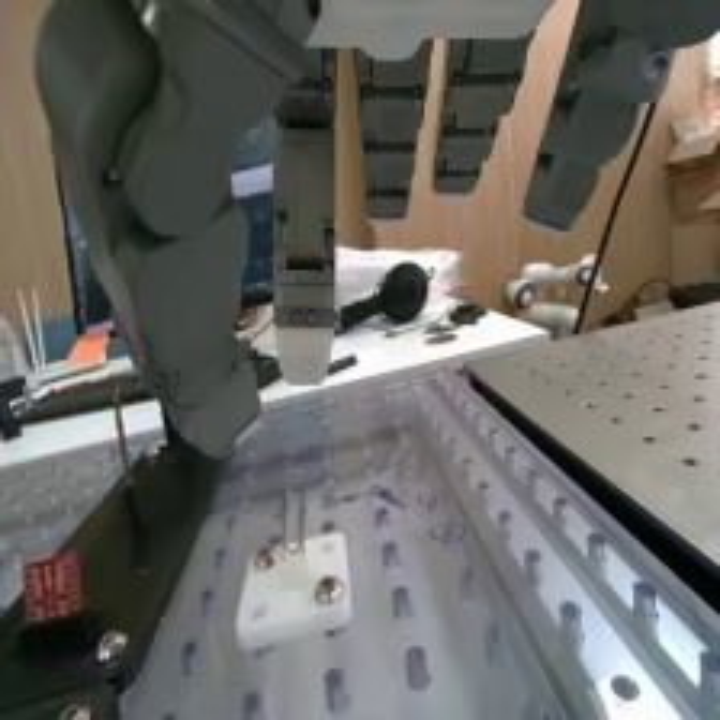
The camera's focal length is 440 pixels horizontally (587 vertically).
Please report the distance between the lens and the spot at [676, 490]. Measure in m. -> 0.180 m
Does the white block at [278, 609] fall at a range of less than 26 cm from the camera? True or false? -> true
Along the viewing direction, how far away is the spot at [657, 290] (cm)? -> 277.5 cm
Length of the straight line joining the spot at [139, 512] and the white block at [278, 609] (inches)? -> 4.7 in
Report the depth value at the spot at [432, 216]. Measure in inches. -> 99.0 in
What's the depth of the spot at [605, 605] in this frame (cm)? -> 13.6 cm
